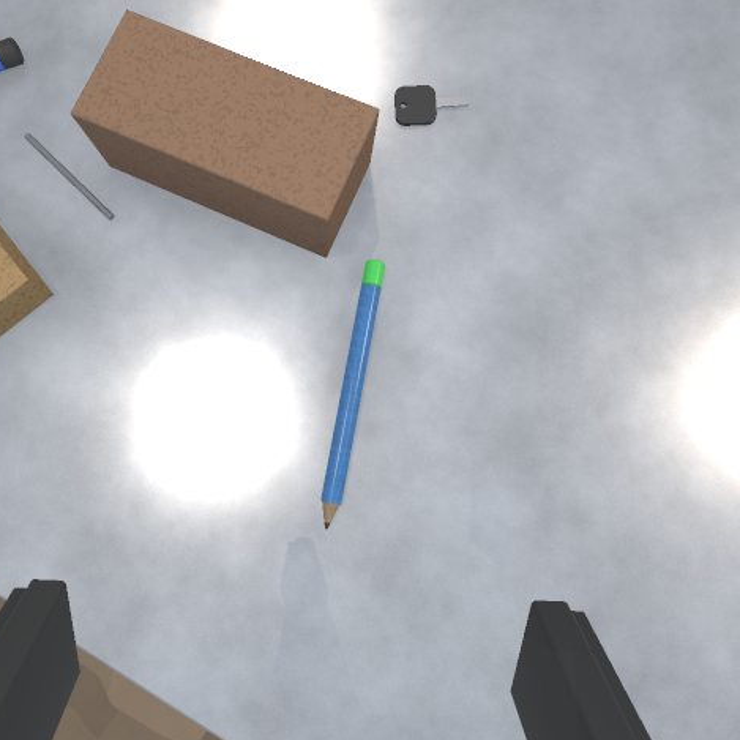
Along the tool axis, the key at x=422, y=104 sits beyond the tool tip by 28.8 centimeters.
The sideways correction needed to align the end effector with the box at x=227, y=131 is 4.0 centimeters to the left.
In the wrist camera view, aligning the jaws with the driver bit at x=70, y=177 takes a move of 14.1 centimeters to the left and 6.3 centimeters up.
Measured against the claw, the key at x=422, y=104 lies right.
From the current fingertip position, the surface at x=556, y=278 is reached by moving 13.9 centimeters to the right, 1.3 centimeters up and 23.5 centimeters forward.
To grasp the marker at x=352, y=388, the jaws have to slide right.
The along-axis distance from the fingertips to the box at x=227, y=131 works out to 21.7 centimeters.
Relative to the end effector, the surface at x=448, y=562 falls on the right.
